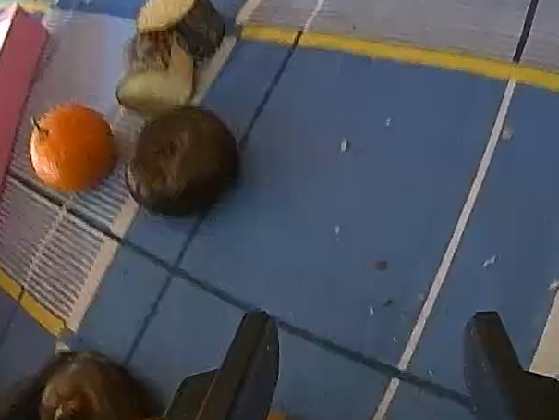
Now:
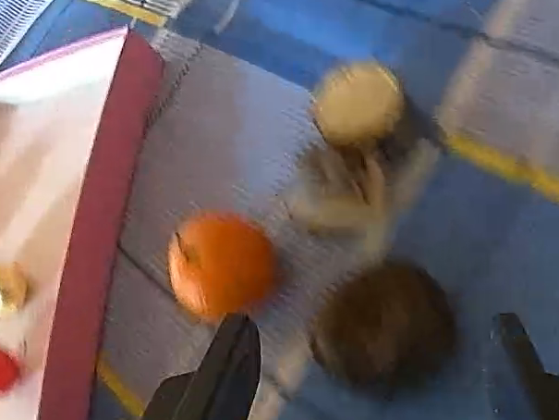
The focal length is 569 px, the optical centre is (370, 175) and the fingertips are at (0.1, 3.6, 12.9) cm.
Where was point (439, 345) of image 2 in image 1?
[224, 166]
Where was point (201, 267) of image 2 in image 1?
[52, 141]
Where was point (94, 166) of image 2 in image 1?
out of view
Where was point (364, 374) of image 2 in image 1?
[164, 195]
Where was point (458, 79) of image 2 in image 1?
out of view
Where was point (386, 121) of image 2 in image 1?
[185, 13]
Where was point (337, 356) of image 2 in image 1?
[143, 182]
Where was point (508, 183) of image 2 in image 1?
[288, 47]
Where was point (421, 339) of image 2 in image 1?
[206, 158]
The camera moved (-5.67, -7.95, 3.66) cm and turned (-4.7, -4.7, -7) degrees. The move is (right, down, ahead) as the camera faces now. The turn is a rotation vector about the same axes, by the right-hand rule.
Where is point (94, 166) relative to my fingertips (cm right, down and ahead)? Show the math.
Same point in image 1: out of view, so can't triangulate
Depth ≈ 23.1 cm
Right of the camera ≈ -12.2 cm
Down from the camera ≈ -0.4 cm
Offset = (right, down, depth) - fingertips = (-12.2, -0.4, 23.1) - (0.1, 3.6, 12.9) = (-12.3, -4.0, 10.2) cm
Between the fingers? no
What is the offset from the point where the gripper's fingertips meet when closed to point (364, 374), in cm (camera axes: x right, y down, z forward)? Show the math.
Same point in image 1: (164, 195)
Lens distortion: small
Without the rotation = (164, 195) rotated by (4.7, 4.7, 7) degrees = (217, 127)
Shift in y = 127 - 374 = -247 px
Pixels from centre = 127 - 175 = -48 px
Depth = (focal length × move down - pixels from centre × move ahead) / shift = (569 × (-7.95) - (-48) × 3.66) / (-247) = (-4523.55 - (-175.68)) / (-247) = -4347.87 / (-247) = 17.6 cm
Right of the camera ≈ -0.2 cm
Down from the camera ≈ 6.4 cm
Offset = (right, down, depth) - fingertips = (-0.2, 6.4, 17.6) - (0.1, 3.6, 12.9) = (-0.3, 2.8, 4.7) cm
Between the fingers? no
